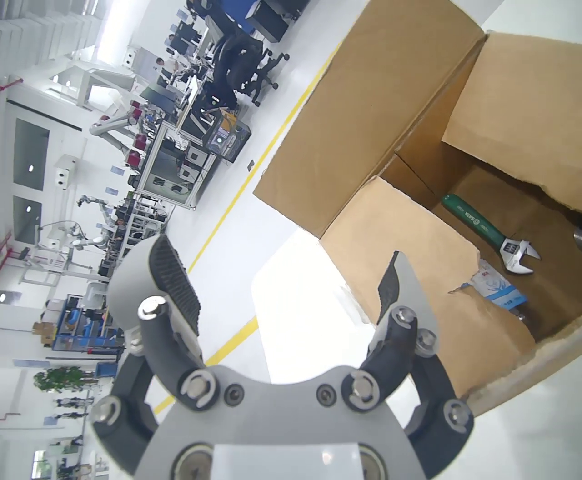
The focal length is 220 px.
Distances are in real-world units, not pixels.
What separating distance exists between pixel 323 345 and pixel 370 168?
364 millimetres

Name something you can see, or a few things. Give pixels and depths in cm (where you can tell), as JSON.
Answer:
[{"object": "green-handled wrench", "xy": [491, 231], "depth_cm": 28.6}, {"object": "white-and-blue packet", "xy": [499, 286]}]

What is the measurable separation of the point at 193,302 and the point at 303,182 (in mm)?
222

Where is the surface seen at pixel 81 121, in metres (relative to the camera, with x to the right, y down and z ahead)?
(-4.572, -2.744, 4.555)

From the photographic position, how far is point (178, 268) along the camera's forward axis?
0.104 metres

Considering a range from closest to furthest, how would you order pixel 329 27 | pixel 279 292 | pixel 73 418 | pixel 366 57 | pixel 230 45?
1. pixel 366 57
2. pixel 279 292
3. pixel 329 27
4. pixel 230 45
5. pixel 73 418

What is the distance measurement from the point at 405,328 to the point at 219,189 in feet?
9.821

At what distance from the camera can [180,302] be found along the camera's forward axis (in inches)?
3.69

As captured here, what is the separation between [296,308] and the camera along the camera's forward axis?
1.778 feet

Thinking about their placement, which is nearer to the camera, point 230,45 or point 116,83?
point 230,45

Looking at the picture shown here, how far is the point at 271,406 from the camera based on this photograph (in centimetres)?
5.4

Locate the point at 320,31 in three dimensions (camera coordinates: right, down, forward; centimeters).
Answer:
(36.2, -205.3, 199.1)

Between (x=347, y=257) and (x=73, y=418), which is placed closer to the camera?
(x=347, y=257)

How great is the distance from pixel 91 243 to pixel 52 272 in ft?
4.516

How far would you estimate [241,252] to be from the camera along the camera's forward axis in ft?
6.627

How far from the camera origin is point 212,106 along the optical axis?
2855 mm

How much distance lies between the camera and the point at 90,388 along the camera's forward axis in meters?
4.372

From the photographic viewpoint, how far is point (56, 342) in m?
4.041
